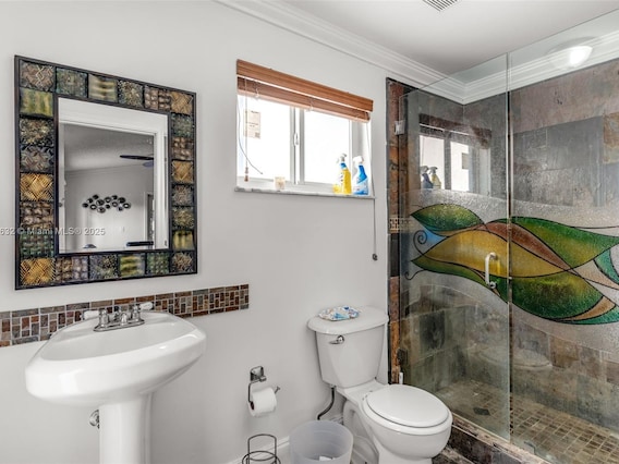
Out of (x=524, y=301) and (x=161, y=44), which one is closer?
(x=161, y=44)

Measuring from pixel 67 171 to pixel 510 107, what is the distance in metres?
2.27

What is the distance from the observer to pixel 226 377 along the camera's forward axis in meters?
1.61

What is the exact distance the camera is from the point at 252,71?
1.69m

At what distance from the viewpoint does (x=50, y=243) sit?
124 centimetres

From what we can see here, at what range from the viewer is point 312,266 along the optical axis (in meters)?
1.91

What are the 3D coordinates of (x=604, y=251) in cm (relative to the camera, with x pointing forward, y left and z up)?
(175, -152, -10)

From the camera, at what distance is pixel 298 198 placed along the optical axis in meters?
1.85

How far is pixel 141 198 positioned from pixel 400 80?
1.84m

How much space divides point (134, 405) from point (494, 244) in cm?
194

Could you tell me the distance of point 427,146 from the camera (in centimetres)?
224

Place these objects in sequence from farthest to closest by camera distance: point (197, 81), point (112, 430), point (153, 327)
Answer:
point (197, 81), point (153, 327), point (112, 430)

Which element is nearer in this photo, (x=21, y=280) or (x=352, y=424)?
(x=21, y=280)

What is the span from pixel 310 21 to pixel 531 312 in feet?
6.88

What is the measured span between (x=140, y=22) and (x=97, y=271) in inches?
40.5

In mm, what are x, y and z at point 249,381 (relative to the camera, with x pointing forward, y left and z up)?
(1678, 294, -731)

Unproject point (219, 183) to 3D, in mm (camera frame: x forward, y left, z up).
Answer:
(1609, 419, 227)

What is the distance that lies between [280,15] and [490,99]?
4.28 feet

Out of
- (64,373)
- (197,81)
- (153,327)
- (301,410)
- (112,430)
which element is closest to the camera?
(64,373)

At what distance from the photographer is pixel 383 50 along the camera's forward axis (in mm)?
2143

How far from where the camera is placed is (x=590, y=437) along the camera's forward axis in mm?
1824

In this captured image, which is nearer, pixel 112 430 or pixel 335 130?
pixel 112 430

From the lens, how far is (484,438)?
1827mm
